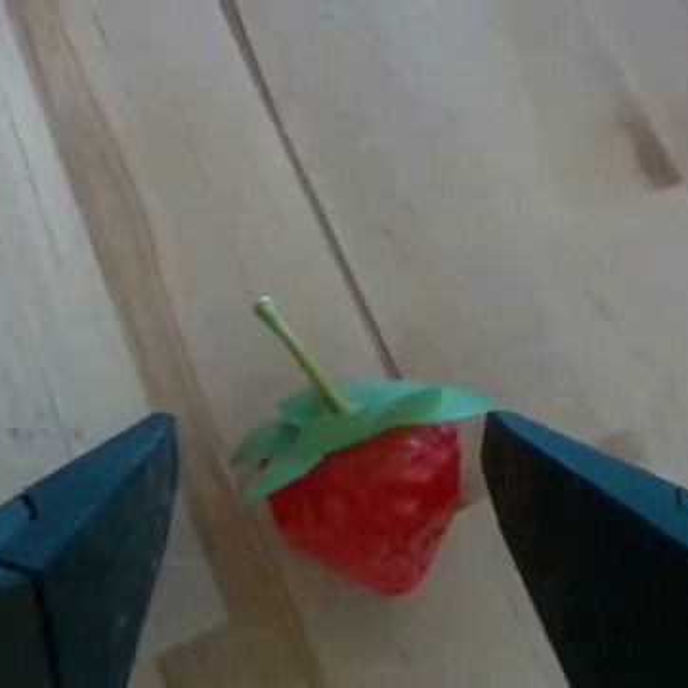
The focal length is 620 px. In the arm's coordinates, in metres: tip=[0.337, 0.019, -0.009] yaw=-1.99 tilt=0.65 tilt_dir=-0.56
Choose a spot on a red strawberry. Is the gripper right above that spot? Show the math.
Red strawberry: pixel (369, 501)
Going straight down, the gripper lands at: (340, 449)
Gap right in the image ~ 0.001 m
Gap up in the image ~ -0.010 m
Image right, in the arm's axes = (cos(yaw), sin(yaw)) = (cos(-1.99), sin(-1.99)) = (-0.407, -0.913)
Image up, in the arm's axes = (-sin(yaw), cos(yaw)) = (0.913, -0.407)
Move = gap right * image right + gap up * image up = 0.001 * (-0.407, -0.913) + (-0.010) * (0.913, -0.407) = (-0.010, 0.003) m
New position = tip + move = (0.337, 0.019) + (-0.010, 0.003) = (0.327, 0.022) m
Distance to move = sqrt((-0.010)**2 + 0.003**2) = 0.010 m
Lined up (within 0.02 m)? 0.010 < 0.02, so yes
